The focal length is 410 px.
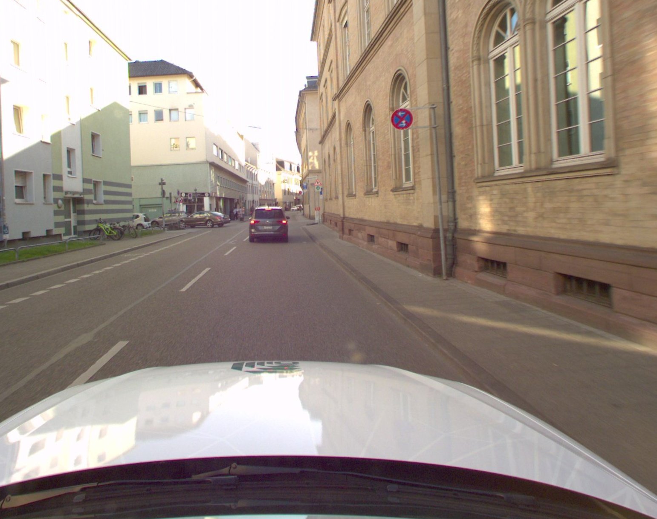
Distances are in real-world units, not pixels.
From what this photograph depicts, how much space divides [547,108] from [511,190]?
123cm

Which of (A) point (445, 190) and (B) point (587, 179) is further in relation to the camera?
(A) point (445, 190)

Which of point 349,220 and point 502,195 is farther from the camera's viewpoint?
point 349,220

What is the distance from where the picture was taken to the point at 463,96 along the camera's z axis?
7.65 metres

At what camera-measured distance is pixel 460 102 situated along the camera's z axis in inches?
305

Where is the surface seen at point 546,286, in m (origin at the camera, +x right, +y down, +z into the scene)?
(2.72, 0.29, 5.97)

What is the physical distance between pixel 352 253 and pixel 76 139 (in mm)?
16267

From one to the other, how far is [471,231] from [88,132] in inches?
829

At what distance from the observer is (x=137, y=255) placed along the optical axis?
1436 centimetres

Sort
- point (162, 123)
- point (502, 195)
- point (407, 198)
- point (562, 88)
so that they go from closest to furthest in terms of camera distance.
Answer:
1. point (562, 88)
2. point (502, 195)
3. point (407, 198)
4. point (162, 123)

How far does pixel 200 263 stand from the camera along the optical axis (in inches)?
438

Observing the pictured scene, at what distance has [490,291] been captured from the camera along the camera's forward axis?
6997 mm

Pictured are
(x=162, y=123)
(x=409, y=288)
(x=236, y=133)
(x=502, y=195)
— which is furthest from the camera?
(x=236, y=133)

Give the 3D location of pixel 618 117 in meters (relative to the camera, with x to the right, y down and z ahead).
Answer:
(2.92, -1.47, 4.66)

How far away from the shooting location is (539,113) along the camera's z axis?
5.94 m

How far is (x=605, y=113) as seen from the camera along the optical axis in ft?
15.7

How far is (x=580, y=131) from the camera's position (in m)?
5.49

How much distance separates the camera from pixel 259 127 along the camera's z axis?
3555 centimetres

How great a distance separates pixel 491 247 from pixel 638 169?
2.73 m

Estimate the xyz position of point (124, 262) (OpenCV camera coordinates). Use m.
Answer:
(-6.33, 0.15, 12.04)

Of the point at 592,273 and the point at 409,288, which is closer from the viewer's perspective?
the point at 592,273

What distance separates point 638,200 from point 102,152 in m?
24.6

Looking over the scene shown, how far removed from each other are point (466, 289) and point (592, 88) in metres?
3.34
